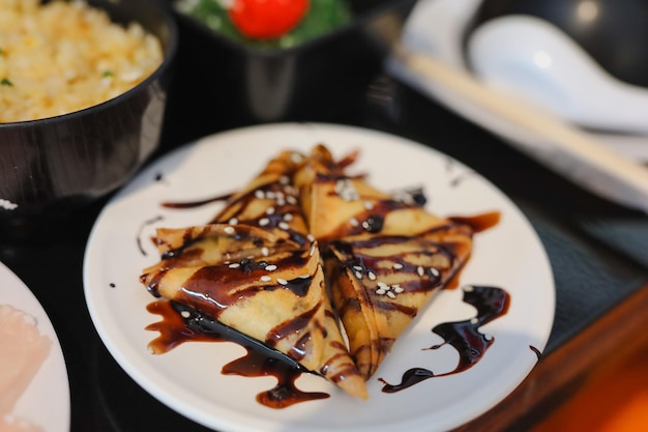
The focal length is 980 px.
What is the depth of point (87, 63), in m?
0.399
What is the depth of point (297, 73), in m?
0.429
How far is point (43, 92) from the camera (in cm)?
37.0
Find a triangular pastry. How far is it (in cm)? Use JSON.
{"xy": [259, 275], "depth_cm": 34.7}
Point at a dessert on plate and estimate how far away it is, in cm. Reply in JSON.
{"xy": [312, 263], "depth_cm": 34.7}
